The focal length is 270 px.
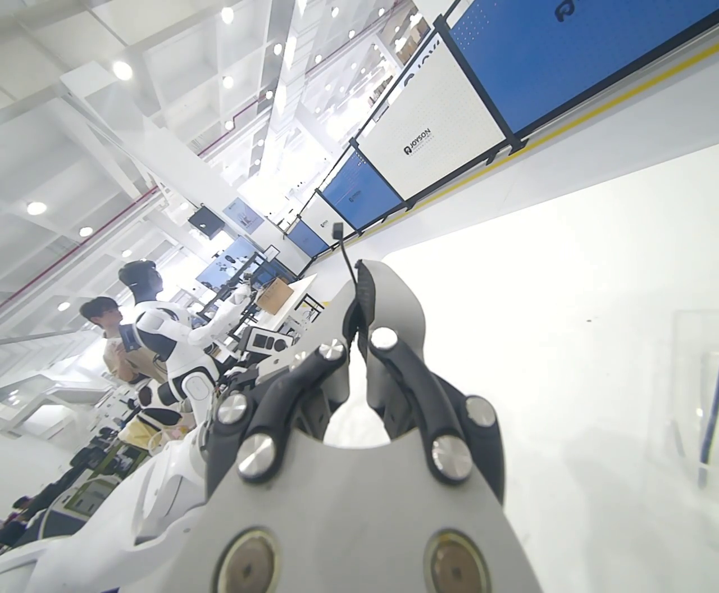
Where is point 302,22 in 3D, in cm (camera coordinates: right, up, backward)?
(-124.0, 517.9, -497.6)

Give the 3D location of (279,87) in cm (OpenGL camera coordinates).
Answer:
(-202.6, 467.5, -596.7)

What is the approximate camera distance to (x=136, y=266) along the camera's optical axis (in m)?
1.489

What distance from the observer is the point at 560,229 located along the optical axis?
1.104 feet

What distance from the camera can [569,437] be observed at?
19.2cm

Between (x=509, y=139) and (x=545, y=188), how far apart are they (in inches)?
36.35

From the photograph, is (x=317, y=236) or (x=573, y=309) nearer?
(x=573, y=309)

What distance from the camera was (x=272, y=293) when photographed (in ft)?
6.117

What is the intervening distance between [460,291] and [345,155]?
3226mm

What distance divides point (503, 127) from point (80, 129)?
6408 mm

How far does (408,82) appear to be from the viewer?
2188 millimetres

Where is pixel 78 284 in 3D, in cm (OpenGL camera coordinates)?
(-634.8, -3.2, -547.7)

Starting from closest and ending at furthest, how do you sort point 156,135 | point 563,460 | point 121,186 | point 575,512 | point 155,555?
point 575,512 < point 563,460 < point 155,555 < point 156,135 < point 121,186

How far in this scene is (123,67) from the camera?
403.5cm

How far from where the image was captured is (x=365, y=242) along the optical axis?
145.37 inches

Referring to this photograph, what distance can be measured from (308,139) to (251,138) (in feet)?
4.814

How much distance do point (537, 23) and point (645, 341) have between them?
2.374m

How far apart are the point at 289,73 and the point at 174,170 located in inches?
140.77

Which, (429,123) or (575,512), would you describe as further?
(429,123)

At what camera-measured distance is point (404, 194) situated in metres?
3.181

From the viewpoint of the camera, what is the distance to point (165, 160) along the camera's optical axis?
13.382 feet

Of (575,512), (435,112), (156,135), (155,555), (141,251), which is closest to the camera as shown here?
(575,512)
